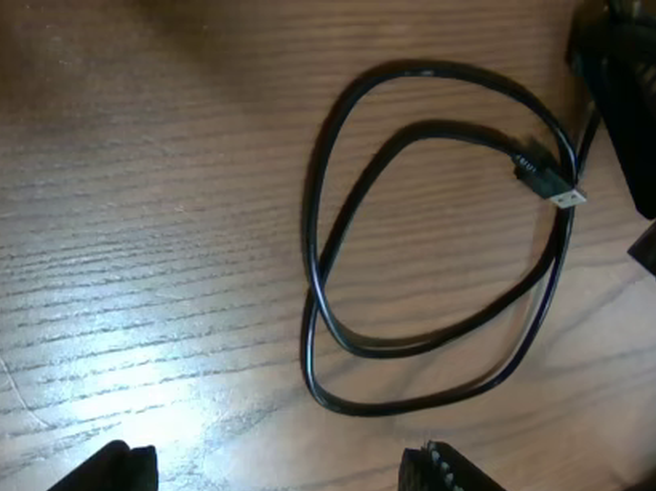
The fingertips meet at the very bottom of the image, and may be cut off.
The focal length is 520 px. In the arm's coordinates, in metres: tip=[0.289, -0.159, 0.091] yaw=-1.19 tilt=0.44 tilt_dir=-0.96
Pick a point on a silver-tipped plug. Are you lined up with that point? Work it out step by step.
Silver-tipped plug: pixel (551, 173)
Spot straight below the gripper: (156, 290)
Offset right in the picture ≈ 0.178 m
Offset up in the picture ≈ 0.033 m
Picture right, in the arm's axes = (cos(yaw), sin(yaw)) = (cos(-1.19), sin(-1.19)) = (0.372, -0.928)
Picture up, in the arm's axes = (-sin(yaw), cos(yaw)) = (0.928, 0.372)
Move = offset right × picture right + offset up × picture up = 0.178 × (0.372, -0.928) + 0.033 × (0.928, 0.372) = (0.097, -0.153) m
Goal = tip + move = (0.289, -0.159) + (0.097, -0.153) = (0.386, -0.312) m
Length of the move = √(0.097² + (-0.153)²) = 0.181 m
Lined up (within 0.02 m)? 0.181 ≥ 0.02, so no
